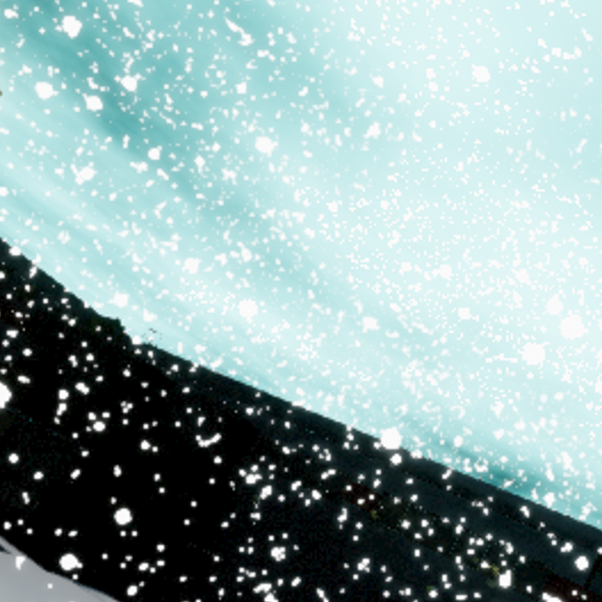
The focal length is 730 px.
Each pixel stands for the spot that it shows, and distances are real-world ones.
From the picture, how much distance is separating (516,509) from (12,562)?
62.7ft

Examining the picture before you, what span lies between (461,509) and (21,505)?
1748cm

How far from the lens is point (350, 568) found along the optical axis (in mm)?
32354

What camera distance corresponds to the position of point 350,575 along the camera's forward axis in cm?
3213

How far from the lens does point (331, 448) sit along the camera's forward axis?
36.8m

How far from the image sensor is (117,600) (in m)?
26.3

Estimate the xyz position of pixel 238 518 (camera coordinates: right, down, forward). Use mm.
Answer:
(-2993, 11491, 37672)

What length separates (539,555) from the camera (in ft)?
92.6

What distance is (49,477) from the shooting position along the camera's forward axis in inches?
1001

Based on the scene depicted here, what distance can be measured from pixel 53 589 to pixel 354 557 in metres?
14.2

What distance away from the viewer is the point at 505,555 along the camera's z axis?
29099 millimetres

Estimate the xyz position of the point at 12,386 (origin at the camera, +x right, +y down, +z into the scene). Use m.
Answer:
(-11.94, 4.04, 33.83)

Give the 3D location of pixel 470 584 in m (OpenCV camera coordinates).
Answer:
(7.28, 12.20, 29.00)

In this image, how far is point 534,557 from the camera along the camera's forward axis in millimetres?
28265

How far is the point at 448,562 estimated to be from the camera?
30.1 metres
